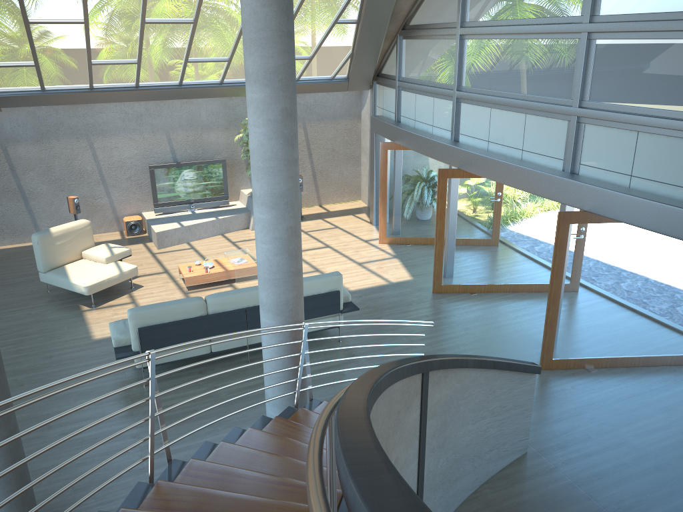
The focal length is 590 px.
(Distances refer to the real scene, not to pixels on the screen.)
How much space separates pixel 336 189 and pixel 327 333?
22.2 feet

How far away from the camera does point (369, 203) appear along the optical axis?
14008mm

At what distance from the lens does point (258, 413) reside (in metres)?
6.35

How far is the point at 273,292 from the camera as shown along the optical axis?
4.86m

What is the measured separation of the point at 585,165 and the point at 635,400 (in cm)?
267

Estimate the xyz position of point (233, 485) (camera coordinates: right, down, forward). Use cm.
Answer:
(-61, 130, 336)

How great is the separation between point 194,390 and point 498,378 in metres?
3.54

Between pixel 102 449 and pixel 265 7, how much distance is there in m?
4.41

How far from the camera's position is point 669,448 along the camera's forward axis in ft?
18.9

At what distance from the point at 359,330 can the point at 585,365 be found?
114 inches

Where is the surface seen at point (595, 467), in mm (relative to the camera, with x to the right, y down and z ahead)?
(2367, 1970, 5502)

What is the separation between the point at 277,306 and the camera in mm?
4899

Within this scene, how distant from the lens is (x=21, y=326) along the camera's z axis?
8355 millimetres

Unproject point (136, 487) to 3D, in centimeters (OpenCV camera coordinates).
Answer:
(-111, 125, 320)

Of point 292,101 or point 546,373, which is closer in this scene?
point 292,101

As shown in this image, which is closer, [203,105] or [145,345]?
[145,345]

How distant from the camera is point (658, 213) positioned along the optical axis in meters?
5.64

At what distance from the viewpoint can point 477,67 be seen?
834 centimetres

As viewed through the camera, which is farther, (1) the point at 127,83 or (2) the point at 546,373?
(1) the point at 127,83

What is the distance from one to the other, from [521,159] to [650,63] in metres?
2.12

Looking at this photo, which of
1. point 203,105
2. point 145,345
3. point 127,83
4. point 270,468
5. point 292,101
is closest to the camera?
point 270,468

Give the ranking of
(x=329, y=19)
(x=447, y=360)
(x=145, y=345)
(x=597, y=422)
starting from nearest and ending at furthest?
(x=447, y=360) → (x=597, y=422) → (x=145, y=345) → (x=329, y=19)

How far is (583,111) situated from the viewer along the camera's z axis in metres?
6.54
